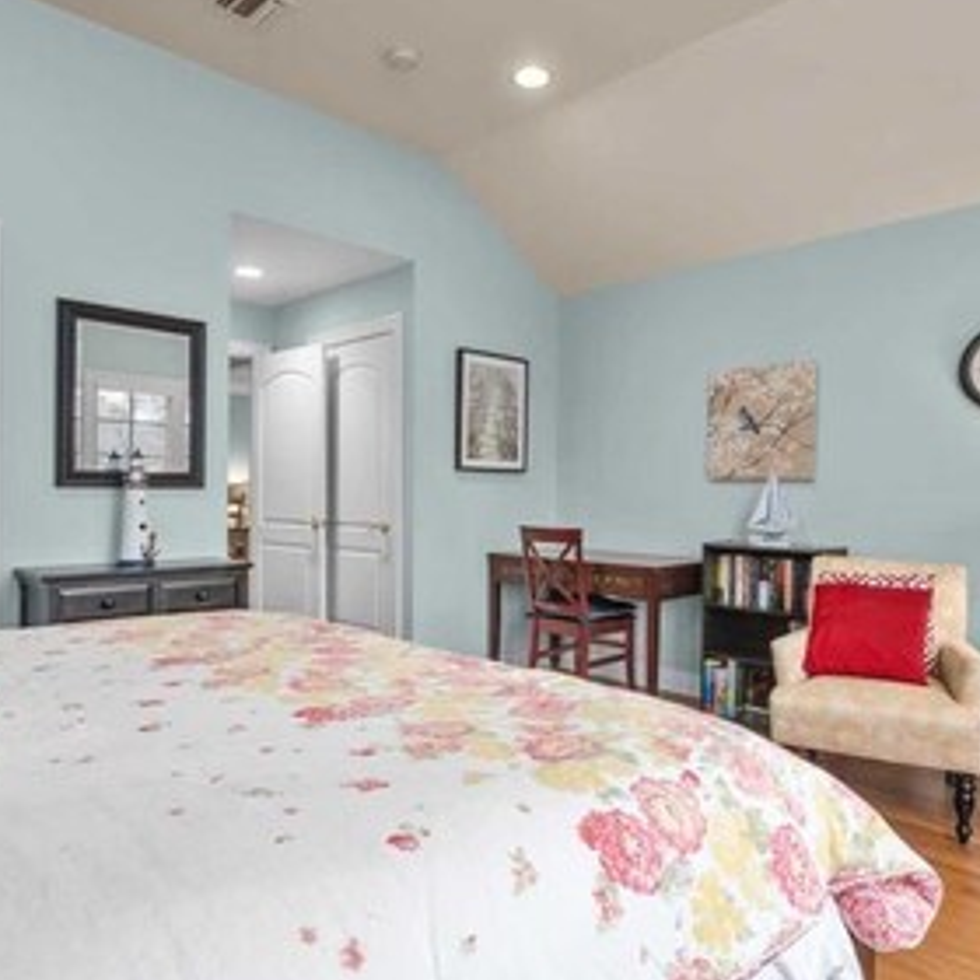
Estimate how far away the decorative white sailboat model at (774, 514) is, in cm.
401.6
